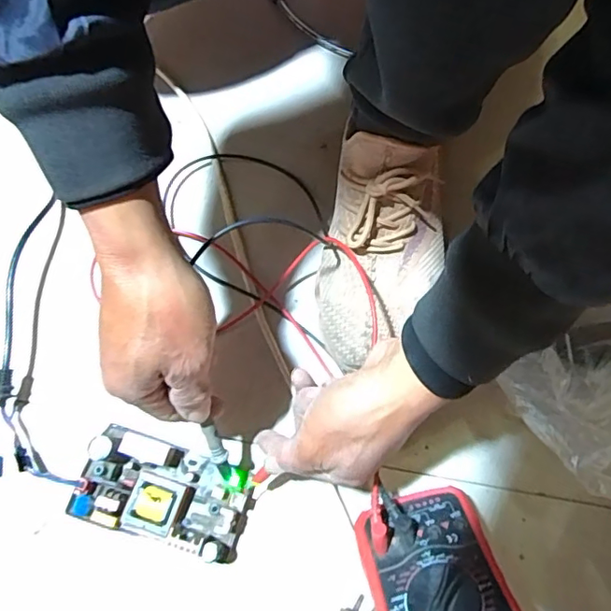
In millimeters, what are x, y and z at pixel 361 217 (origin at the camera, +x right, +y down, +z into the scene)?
(44, -70, 409)

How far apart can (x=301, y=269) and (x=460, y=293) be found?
0.758ft

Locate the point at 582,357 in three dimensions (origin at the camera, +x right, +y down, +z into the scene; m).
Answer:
(0.182, 0.033, 0.338)

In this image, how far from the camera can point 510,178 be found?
22.9 centimetres

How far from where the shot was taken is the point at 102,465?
434mm

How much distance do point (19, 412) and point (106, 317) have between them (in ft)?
0.692

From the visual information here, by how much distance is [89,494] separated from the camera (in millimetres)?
423

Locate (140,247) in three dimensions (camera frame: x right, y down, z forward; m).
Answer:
(-0.088, -0.033, 0.293)

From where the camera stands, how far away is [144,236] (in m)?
0.292

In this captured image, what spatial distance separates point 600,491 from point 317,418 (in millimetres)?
182

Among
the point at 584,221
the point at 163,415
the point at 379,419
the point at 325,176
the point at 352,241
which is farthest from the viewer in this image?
the point at 325,176

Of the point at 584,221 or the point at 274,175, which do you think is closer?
the point at 584,221

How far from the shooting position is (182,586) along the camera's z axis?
1.532 feet

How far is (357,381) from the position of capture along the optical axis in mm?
325

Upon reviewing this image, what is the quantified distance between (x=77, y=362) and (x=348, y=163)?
29.8cm

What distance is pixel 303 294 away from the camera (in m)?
0.483

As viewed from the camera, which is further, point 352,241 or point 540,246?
point 352,241

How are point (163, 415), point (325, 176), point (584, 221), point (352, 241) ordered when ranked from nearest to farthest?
point (584, 221), point (163, 415), point (352, 241), point (325, 176)

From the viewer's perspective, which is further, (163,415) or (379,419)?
(163,415)

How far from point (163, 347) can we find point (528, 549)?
12.31 inches

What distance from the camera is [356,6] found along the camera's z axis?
0.653 m

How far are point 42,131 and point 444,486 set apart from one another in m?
0.355

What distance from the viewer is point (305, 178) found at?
0.523 m
